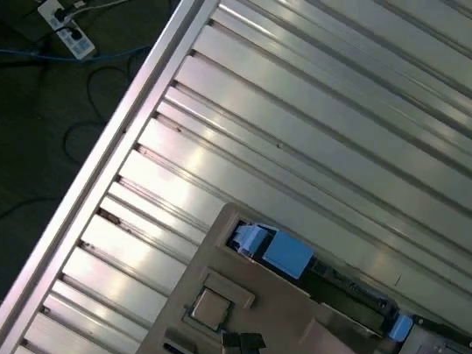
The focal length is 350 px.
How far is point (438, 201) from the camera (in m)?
0.380
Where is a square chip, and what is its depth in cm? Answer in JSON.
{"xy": [212, 307], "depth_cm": 35.4}
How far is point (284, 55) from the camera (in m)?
0.381
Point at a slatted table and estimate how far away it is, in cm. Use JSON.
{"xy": [317, 114], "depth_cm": 37.9}
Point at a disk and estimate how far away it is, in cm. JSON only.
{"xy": [285, 254], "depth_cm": 21.4}
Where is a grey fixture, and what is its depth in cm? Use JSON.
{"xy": [282, 307], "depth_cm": 36.4}
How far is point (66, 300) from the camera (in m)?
0.369
